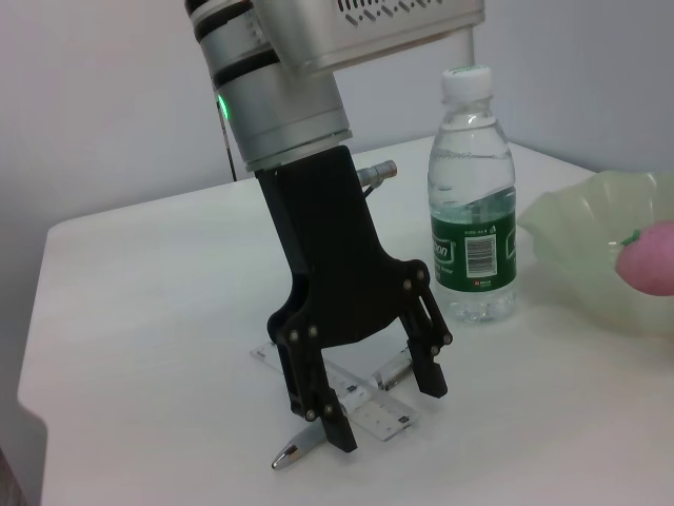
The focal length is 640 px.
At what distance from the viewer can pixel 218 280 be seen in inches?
23.10

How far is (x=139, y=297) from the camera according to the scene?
57.5cm

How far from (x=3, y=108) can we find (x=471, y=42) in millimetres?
601

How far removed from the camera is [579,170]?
2.392 feet

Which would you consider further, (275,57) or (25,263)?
(25,263)

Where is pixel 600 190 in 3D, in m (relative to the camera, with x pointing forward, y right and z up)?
(0.537, 0.214, 0.054)

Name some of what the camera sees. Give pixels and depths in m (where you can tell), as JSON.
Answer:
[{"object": "water bottle", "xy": [473, 211]}, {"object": "plate", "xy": [590, 226], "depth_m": 0.524}, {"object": "ruler", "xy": [371, 407], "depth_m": 0.391}]

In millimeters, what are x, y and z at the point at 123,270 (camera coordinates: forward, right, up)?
(636, -219, -15)

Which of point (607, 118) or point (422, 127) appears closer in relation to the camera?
point (607, 118)

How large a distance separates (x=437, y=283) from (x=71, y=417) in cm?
26.8

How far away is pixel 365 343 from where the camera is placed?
462mm

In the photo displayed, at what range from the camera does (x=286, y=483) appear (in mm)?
346

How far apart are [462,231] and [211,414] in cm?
20.4

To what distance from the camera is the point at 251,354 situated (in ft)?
1.53

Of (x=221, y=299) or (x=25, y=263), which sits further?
(x=25, y=263)

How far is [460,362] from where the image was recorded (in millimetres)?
426

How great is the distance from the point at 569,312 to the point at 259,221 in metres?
0.37

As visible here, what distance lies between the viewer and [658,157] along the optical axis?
63.1 cm
